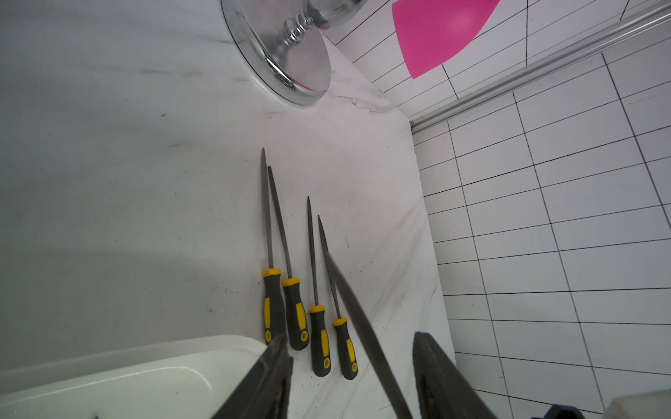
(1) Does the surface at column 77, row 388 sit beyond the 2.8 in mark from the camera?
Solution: yes
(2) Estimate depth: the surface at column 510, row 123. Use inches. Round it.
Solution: About 24 in from the camera.
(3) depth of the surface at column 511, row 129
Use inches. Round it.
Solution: Around 23 in.
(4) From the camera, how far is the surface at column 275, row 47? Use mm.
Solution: Estimated at 267 mm.
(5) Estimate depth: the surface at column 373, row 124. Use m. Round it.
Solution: Around 0.51 m.
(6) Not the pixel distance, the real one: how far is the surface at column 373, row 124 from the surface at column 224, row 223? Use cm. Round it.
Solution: 40 cm
